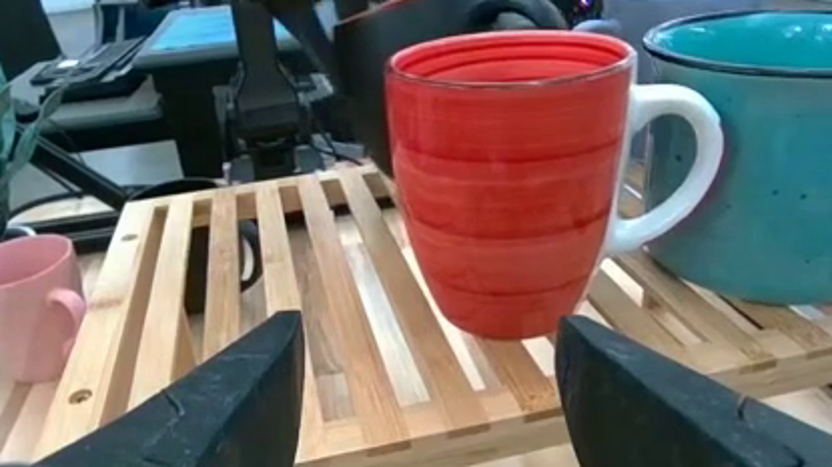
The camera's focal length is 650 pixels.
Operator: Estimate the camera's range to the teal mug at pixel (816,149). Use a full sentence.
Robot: The teal mug at pixel (816,149) has a depth from the camera of 22.8 cm.
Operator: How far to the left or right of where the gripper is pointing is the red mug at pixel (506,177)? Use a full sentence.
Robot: The left/right displacement of the red mug at pixel (506,177) relative to the tool tip is 3.2 cm to the right.
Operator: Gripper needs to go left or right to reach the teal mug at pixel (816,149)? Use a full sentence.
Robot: Compared with the jaws, the teal mug at pixel (816,149) is off to the right.
